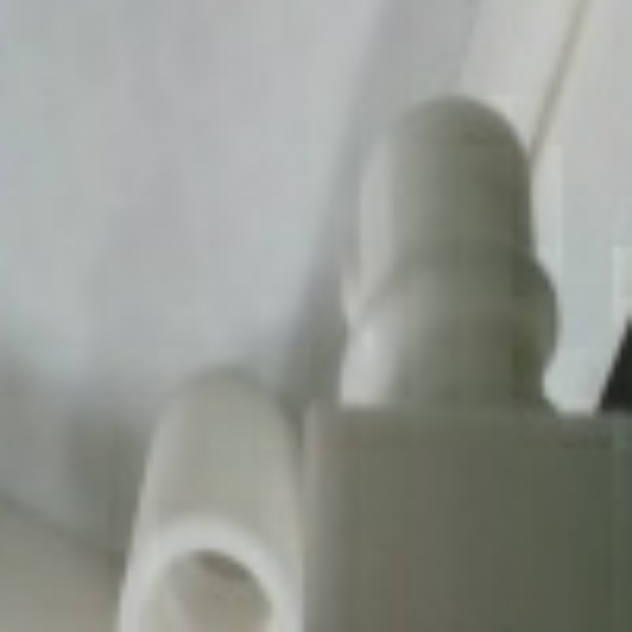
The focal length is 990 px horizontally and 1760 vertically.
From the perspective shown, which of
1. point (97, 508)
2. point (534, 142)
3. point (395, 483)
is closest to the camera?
point (395, 483)

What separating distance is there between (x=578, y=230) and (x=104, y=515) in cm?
10.5

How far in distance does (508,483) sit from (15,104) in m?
0.126

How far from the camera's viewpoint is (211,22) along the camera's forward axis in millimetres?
177

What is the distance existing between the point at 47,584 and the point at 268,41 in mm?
78

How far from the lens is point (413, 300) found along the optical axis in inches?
3.69

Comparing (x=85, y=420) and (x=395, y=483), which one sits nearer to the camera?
(x=395, y=483)

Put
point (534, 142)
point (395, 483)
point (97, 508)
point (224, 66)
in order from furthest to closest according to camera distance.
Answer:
point (97, 508)
point (224, 66)
point (534, 142)
point (395, 483)

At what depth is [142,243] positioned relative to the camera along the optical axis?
19.0 centimetres

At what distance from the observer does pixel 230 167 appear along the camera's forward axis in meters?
0.184

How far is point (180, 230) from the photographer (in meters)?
0.188

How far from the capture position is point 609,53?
142 millimetres

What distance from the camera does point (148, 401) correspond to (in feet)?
0.653

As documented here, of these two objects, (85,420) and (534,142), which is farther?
(85,420)

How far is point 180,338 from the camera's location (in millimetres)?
195

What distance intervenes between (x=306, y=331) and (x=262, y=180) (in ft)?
0.063

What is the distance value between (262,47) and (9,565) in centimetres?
7.9

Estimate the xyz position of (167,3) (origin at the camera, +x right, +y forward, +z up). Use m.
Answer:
(-0.025, 0.177, 0.030)

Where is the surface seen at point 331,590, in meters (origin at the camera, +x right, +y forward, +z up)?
(0.001, 0.080, -0.013)

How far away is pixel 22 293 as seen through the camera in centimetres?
19.5

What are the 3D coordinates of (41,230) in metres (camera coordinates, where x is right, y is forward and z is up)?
(-0.050, 0.191, 0.009)

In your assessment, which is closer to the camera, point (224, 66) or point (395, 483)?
point (395, 483)
